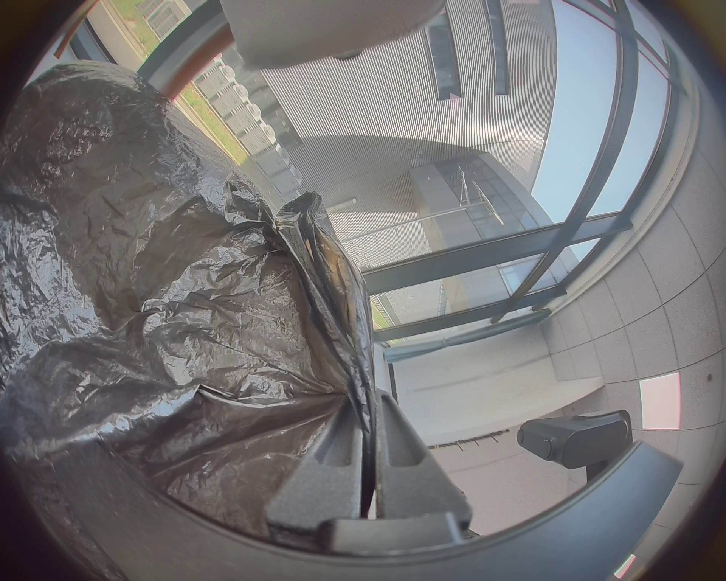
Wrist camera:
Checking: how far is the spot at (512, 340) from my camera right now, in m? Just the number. 2.97
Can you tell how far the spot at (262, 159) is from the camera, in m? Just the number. 0.64
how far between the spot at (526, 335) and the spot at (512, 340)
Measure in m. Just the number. 0.30
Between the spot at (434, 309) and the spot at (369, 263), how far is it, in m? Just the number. 1.35
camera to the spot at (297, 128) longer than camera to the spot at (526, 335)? no
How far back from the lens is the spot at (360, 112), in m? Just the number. 0.54
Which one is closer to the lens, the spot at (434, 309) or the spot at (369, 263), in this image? spot at (369, 263)
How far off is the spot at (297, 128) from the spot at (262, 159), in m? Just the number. 0.19
